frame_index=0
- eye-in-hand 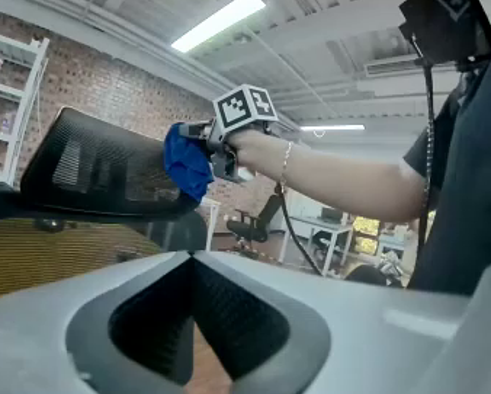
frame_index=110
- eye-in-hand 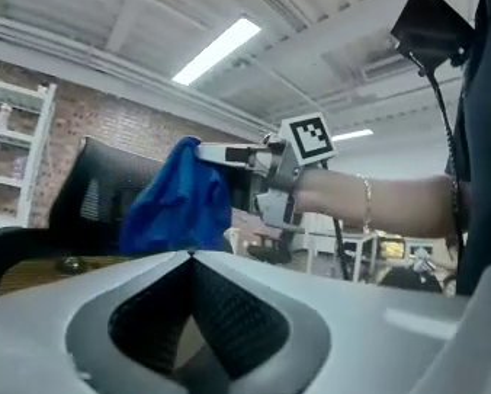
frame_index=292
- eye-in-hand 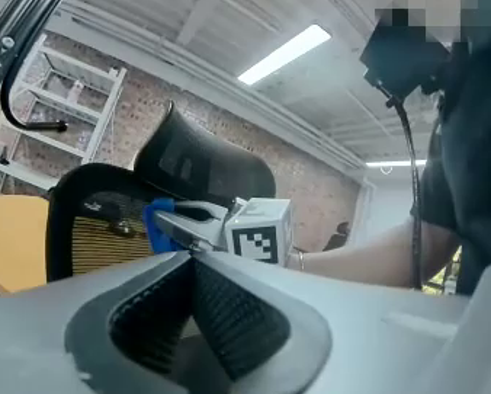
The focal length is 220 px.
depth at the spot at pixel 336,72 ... 2.44 m
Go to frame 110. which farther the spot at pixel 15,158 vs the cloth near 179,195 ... The spot at pixel 15,158
